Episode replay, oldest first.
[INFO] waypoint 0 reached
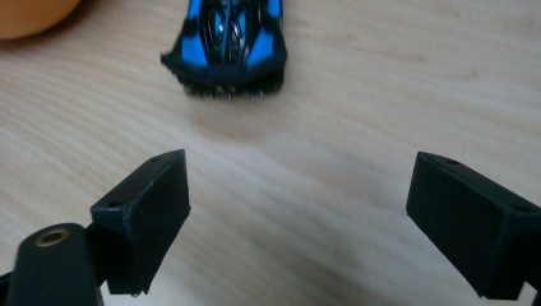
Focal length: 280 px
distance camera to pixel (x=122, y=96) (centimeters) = 17.9
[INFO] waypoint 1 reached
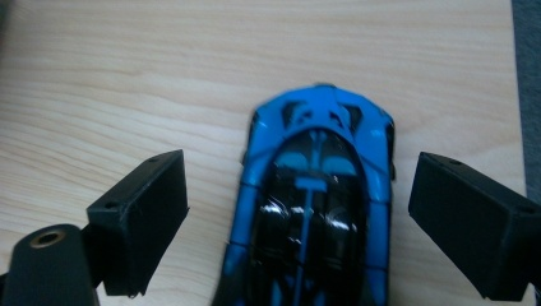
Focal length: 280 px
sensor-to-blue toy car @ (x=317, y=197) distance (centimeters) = 11.0
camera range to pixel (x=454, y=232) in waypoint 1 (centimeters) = 7.8
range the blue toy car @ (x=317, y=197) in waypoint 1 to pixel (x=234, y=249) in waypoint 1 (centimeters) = 3.9
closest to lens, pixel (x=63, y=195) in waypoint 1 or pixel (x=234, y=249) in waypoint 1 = pixel (x=234, y=249) in waypoint 1
